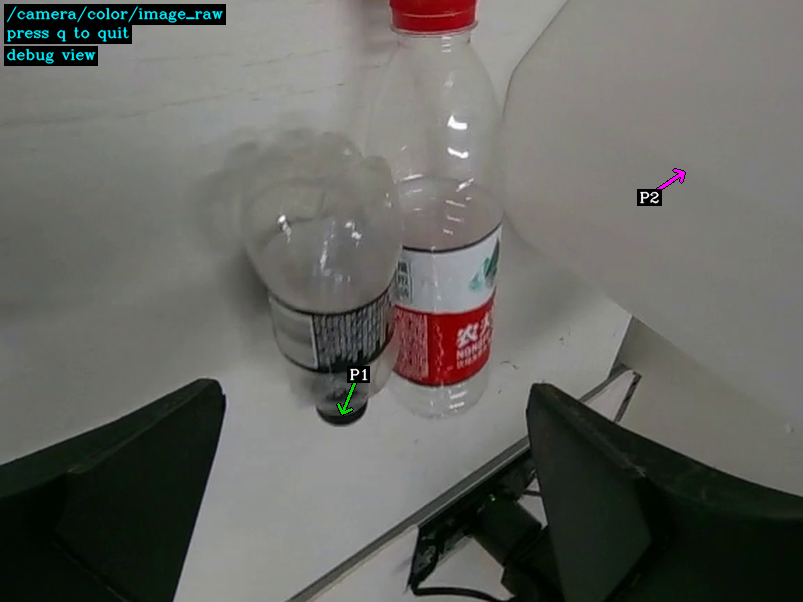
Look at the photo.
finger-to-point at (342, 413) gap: 5.8 inches.
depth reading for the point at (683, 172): 9.2 inches.
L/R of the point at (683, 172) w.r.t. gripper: Right.
